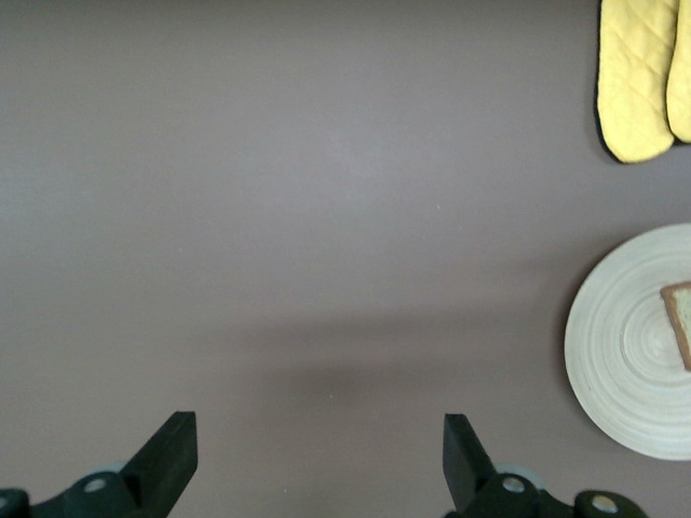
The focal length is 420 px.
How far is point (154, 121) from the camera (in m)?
0.54
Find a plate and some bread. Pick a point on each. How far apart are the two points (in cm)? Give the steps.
Plate: pixel (629, 380), depth ≈ 53.6 cm
Bread: pixel (675, 294), depth ≈ 52.3 cm
Difference in the image plane ≈ 12.2 cm
Depth difference = 53.6 − 52.3 = 1.3 cm
Straight-line distance = √(difference in the image plane² + depth difference²) = √(12.2² + 1.3²) = 12.3 cm
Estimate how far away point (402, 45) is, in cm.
52.4
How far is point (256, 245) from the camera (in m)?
0.55
